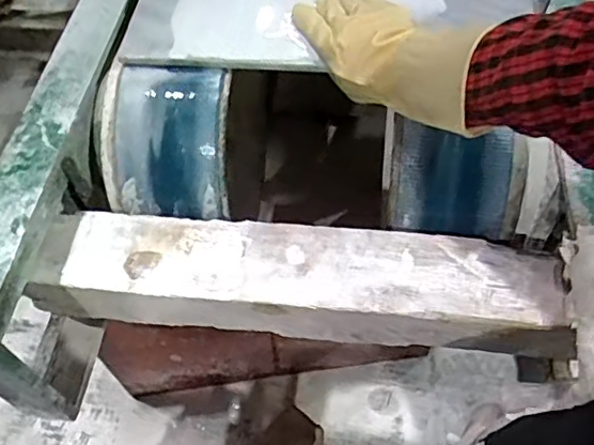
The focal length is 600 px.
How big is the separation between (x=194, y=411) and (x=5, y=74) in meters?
1.098

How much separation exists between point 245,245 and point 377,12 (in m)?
0.279

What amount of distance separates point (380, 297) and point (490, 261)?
0.123m

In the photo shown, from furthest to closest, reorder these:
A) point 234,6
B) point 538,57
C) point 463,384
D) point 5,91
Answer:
point 5,91 > point 463,384 > point 234,6 > point 538,57

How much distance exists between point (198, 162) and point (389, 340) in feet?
0.940

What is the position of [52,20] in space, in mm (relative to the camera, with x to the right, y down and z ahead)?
(-625, -516, 1548)

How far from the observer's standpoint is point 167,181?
664mm

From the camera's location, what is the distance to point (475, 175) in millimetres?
647

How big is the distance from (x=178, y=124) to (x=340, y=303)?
0.815 feet

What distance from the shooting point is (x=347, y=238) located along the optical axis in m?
0.648

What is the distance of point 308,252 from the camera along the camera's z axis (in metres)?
0.640

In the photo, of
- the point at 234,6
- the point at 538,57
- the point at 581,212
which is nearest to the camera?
the point at 538,57

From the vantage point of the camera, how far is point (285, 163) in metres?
1.450

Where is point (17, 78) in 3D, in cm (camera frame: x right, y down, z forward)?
(-77.8, -40.0, 168.4)

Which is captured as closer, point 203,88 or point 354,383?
point 203,88

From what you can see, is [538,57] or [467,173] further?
[467,173]

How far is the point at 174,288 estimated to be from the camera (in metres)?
0.623

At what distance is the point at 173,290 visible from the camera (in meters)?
0.623

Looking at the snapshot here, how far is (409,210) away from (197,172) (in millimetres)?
237

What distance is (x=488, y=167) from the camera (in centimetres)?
64.3

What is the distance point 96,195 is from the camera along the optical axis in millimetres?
724

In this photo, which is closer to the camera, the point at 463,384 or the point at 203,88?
the point at 203,88

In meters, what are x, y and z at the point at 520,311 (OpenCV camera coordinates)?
(0.220, 0.088, 0.593)
